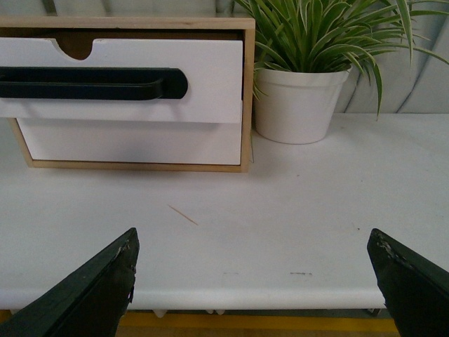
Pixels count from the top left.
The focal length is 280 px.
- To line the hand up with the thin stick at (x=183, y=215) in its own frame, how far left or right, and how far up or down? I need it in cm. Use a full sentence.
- The in-plane displacement from the gripper axis to the thin stick at (x=183, y=215) amounts to 6 cm left and 15 cm down.
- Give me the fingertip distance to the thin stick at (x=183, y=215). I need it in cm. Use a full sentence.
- The distance from the fingertips to the thin stick at (x=183, y=215) is 26 cm.
